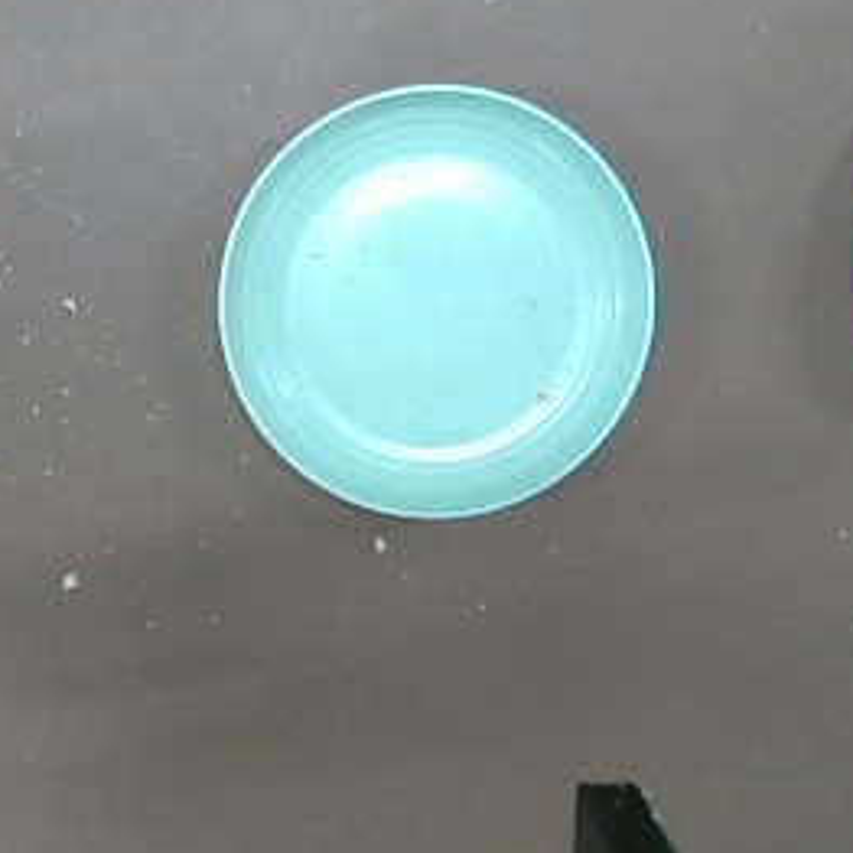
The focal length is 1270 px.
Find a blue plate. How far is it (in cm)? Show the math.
Pixel: (441, 255)
Endpoints: (219, 301), (652, 301)
Span in the image = 652 - 219 = 433 px
Actual span ~ 19.9 cm
Distance from the camera = focal length * actual span / span in the image = 1270 * 19.9 / 433 = 58.4 cm
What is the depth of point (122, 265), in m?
0.603
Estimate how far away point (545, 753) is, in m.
0.618
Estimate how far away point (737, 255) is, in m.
0.598
